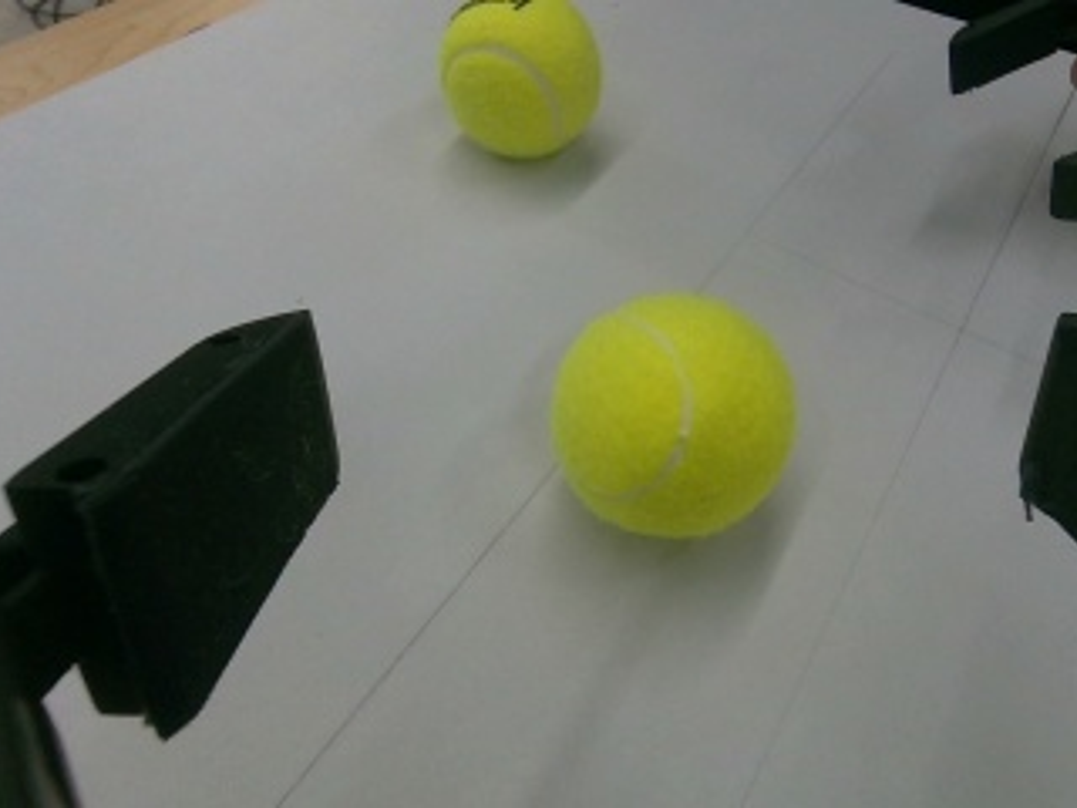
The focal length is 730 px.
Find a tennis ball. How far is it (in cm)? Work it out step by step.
Pixel: (674, 392)
Opposite edges: (673, 294), (673, 536)
Apparent size = 536 - 294 = 242 px
True size ≈ 6.2 cm
Distance = focal length · true size / apparent size = 730 · 6.2 / 242 = 18.7 cm
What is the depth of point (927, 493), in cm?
23.2
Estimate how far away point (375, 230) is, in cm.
28.7
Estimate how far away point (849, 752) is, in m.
0.18
